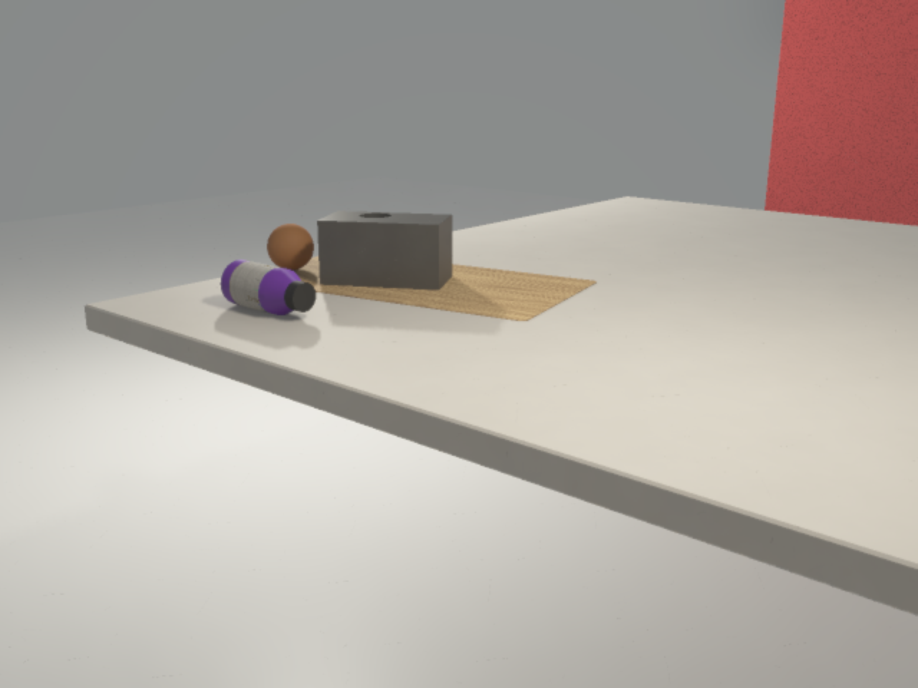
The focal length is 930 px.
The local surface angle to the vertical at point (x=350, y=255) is 0°.
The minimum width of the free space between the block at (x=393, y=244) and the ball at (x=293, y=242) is 3.2 cm.
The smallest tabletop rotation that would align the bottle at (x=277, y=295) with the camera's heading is 50°.
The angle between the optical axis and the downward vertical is 73°.
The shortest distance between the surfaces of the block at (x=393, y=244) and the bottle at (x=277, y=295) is 8.7 cm.
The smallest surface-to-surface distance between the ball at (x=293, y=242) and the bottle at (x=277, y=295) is 11.8 cm.
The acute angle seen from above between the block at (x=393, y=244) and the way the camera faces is 79°.
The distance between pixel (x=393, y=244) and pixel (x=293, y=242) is 14.4 cm.
